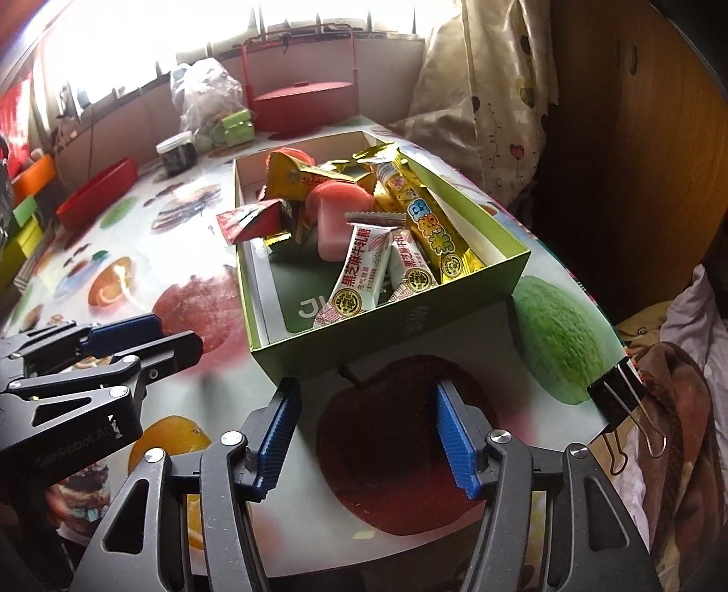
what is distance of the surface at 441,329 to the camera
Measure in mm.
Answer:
146 millimetres
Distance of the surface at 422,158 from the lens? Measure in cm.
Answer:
29.3 centimetres
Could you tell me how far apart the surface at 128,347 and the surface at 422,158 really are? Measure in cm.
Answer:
34.0 centimetres
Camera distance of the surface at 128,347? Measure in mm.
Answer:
127 millimetres
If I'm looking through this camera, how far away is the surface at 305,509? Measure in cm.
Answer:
9.4 centimetres
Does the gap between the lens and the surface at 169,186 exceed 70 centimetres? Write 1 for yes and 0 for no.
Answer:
0
